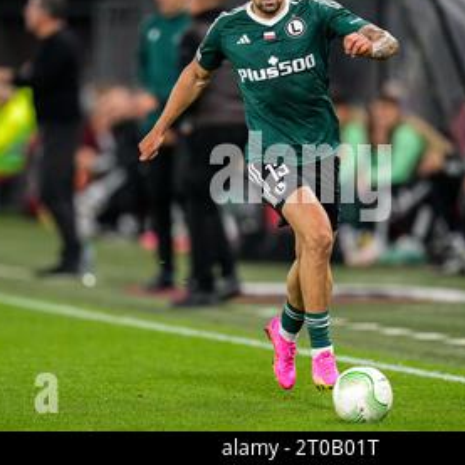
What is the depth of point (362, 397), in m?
10.26
